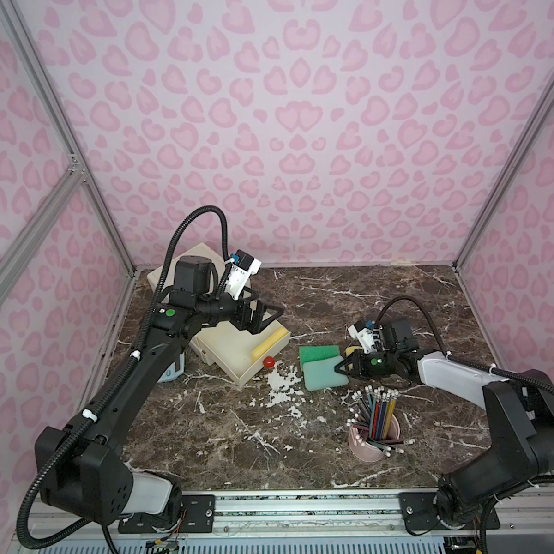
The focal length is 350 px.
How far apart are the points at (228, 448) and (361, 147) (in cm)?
86.2
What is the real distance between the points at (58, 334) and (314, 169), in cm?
83.0
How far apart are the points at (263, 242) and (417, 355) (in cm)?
67.6
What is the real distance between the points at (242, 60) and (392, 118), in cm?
40.0
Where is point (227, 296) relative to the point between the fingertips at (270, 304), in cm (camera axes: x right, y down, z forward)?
-8.2, -1.8, -7.5
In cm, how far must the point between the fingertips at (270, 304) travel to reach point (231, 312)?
11.4
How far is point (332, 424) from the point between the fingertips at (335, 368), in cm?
14.0
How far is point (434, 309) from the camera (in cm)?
111.8
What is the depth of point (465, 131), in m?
0.916
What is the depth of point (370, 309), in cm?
111.3
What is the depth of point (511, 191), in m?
1.005
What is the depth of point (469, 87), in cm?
84.0
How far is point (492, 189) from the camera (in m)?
1.033
